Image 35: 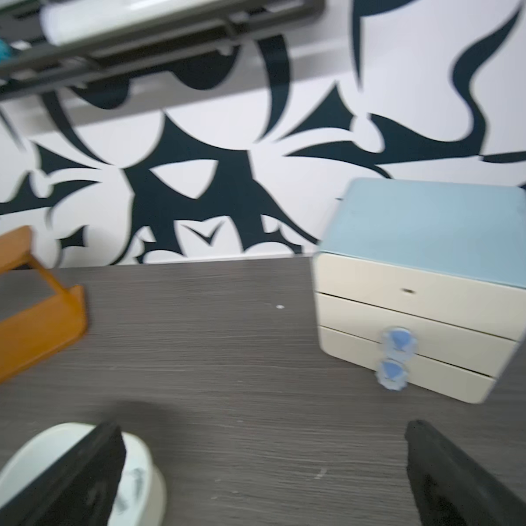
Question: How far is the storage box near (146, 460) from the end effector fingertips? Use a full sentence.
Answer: The straight-line distance between the gripper tips and the storage box near (146, 460) is 23.8 centimetres.

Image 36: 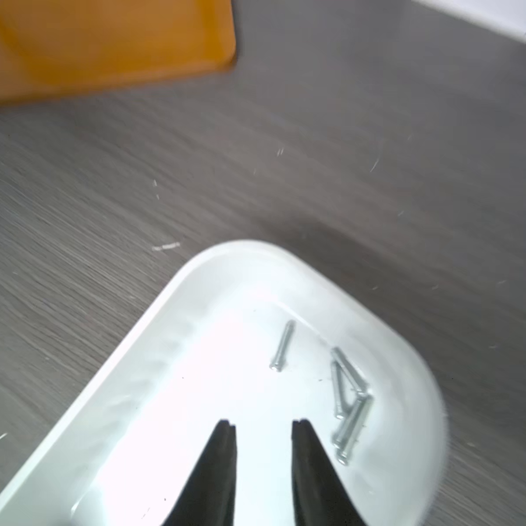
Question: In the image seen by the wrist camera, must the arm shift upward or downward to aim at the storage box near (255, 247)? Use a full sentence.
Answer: As shown by the wrist cam, the gripper reaches the storage box near (255, 247) in aim by moving up.

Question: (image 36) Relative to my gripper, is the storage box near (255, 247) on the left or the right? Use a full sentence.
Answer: Relative to my fingers, the storage box near (255, 247) is on my left.

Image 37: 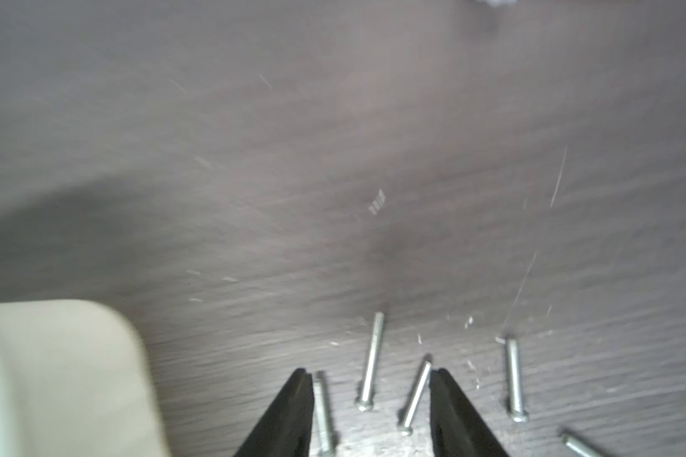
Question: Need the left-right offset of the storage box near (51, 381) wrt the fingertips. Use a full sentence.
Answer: Seen from the wrist camera, the storage box near (51, 381) is offset from the fingertips by 17.9 centimetres to the left.

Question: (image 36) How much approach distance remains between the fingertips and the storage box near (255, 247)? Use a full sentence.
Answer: Ignoring sideways offset, the storage box near (255, 247) is ahead of the fingertips along the gripper's pointing direction by 8.1 centimetres.

